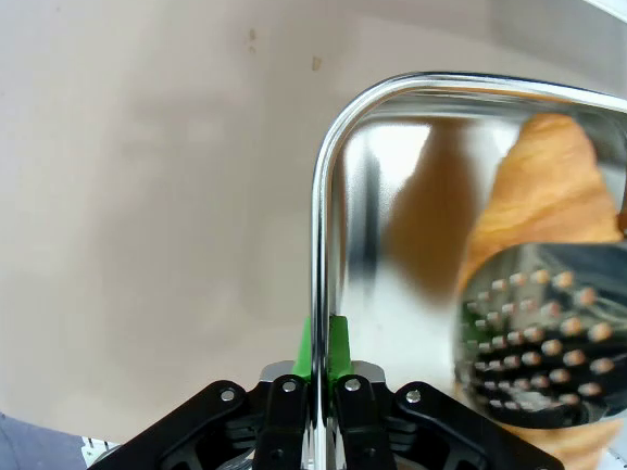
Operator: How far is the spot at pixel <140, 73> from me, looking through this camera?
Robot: Approximately 29.0 cm.
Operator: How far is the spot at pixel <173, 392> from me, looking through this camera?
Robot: Approximately 35.9 cm.
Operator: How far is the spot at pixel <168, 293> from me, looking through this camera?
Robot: Approximately 33.6 cm.
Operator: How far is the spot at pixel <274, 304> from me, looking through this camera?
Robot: Approximately 35.0 cm.
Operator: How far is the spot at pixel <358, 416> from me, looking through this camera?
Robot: Approximately 9.2 cm.
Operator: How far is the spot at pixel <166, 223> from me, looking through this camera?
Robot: Approximately 32.2 cm.
